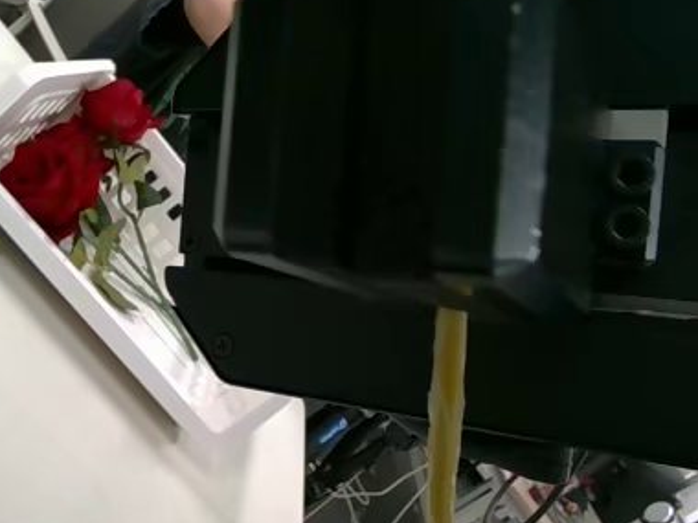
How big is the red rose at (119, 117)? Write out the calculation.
Physical size ≈ 6.3 cm
Endpoints: (102, 89), (135, 142)
Size in the image = sqrt((135 - 102)^2 + (142 - 89)^2) = 62 px
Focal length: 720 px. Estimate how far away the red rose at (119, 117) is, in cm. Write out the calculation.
Distance = focal length * physical size / size in the image = 720 * 6.3 / 62 = 73.2 cm
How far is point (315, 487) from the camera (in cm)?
123.8
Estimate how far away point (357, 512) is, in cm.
317.1
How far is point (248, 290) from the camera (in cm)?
11.6
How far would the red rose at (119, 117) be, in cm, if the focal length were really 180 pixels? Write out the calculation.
Distance = focal length * physical size / size in the image = 180 * 6.3 / 62 = 18.3 cm
